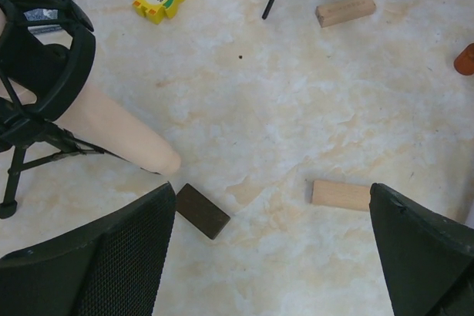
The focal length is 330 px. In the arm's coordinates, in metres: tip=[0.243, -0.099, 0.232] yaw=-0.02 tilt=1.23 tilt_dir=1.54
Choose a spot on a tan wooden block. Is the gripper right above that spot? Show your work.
Tan wooden block: pixel (354, 8)
Spot straight below the gripper: (269, 239)
Gap right in the picture ≈ 0.109 m
Gap up in the picture ≈ 0.290 m
Picture right, in the arm's axes = (cos(yaw), sin(yaw)) = (cos(-0.02), sin(-0.02)) = (1.000, -0.020)
Picture up, in the arm's axes = (-sin(yaw), cos(yaw)) = (0.020, 1.000)
Move = gap right × picture right + gap up × picture up = 0.109 × (1.000, -0.020) + 0.290 × (0.020, 1.000) = (0.115, 0.288) m
New position = tip + move = (0.243, -0.099) + (0.115, 0.288) = (0.358, 0.189) m
Distance to move = √(0.115² + 0.288²) = 0.310 m
Lined up (within 0.02 m)? 0.310 ≥ 0.02, so no
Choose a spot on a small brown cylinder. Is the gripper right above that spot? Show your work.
Small brown cylinder: pixel (472, 58)
Spot straight below the gripper: (269, 239)
Gap right in the picture ≈ 0.241 m
Gap up in the picture ≈ 0.207 m
Picture right, in the arm's axes = (cos(yaw), sin(yaw)) = (cos(-0.02), sin(-0.02)) = (1.000, -0.020)
Picture up, in the arm's axes = (-sin(yaw), cos(yaw)) = (0.020, 1.000)
Move = gap right × picture right + gap up × picture up = 0.241 × (1.000, -0.020) + 0.207 × (0.020, 1.000) = (0.245, 0.202) m
New position = tip + move = (0.243, -0.099) + (0.245, 0.202) = (0.488, 0.103) m
Distance to move = √(0.245² + 0.202²) = 0.318 m
Lined up (within 0.02 m)? 0.318 ≥ 0.02, so no
